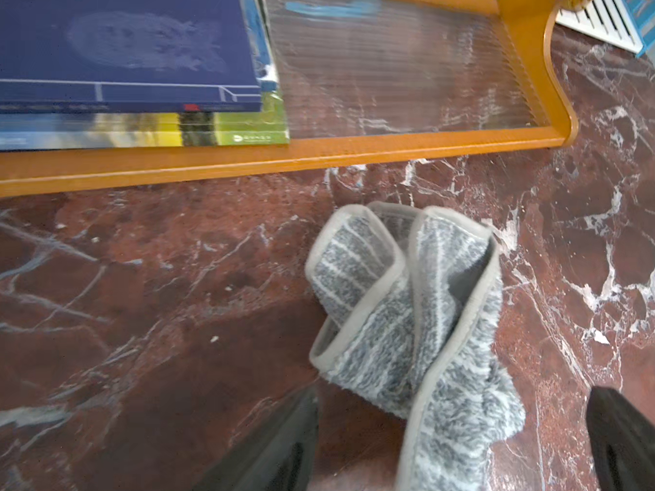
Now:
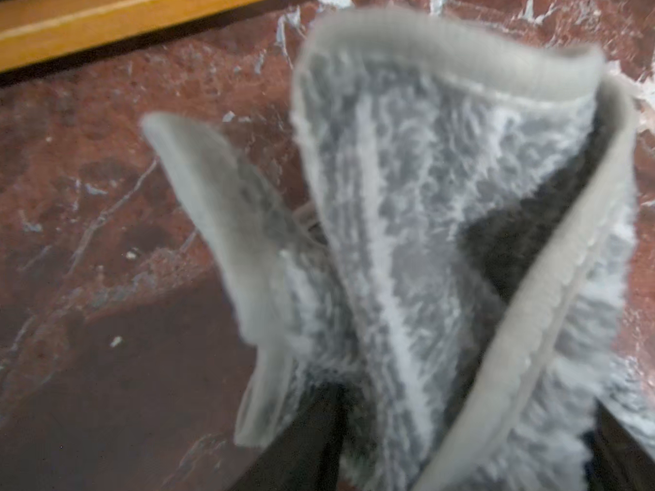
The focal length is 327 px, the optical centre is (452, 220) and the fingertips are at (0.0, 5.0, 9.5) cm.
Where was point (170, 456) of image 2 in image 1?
[243, 409]
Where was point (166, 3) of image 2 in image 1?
[288, 164]
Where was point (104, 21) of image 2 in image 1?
[256, 167]
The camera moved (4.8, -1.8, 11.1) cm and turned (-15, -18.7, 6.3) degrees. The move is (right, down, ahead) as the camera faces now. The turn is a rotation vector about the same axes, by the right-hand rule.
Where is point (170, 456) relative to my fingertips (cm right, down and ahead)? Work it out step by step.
Same point in image 1: (243, 409)
Lens distortion: small
With the camera's turn undone = (243, 409) rotated by (15, 18.7, -6.3) degrees = (397, 304)
Parallax in x = 397 - 170 = 227 px
Pixels from centre = 397 - 452 = -55 px
Depth = (focal length · move right - pixels from centre · move ahead) / parallax = (327 · 4.8 - (-55) · 11.1) / 227 = (1569.6 - (-610.5)) / 227 = 2180.1 / 227 = 9.6 cm
Right of the camera ≈ -8.3 cm
Down from the camera ≈ 6.5 cm
Offset = (right, down, depth) - fingertips = (-8.3, 6.5, 9.6) - (0.0, 5.0, 9.5) = (-8.3, 1.5, 0.1) cm
Between the fingers? no
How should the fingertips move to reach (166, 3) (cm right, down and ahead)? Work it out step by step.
Same point in image 1: (288, 164)
Lens distortion: small
With the camera's turn undone = (288, 164) rotated by (15, 18.7, -6.3) degrees = (390, 93)
Parallax in x = 390 - 166 = 224 px
Pixels from centre = 390 - 452 = -62 px
Depth = (focal length · move right - pixels from centre · move ahead) / parallax = (327 · 4.8 - (-62) · 11.1) / 224 = (1569.6 - (-688.2)) / 224 = 2257.8 / 224 = 10.1 cm
Right of the camera ≈ -8.9 cm
Down from the camera ≈ -6.3 cm
Offset = (right, down, depth) - fingertips = (-8.9, -6.3, 10.1) - (0.0, 5.0, 9.5) = (-8.9, -11.3, 0.6) cm
Between the fingers? no
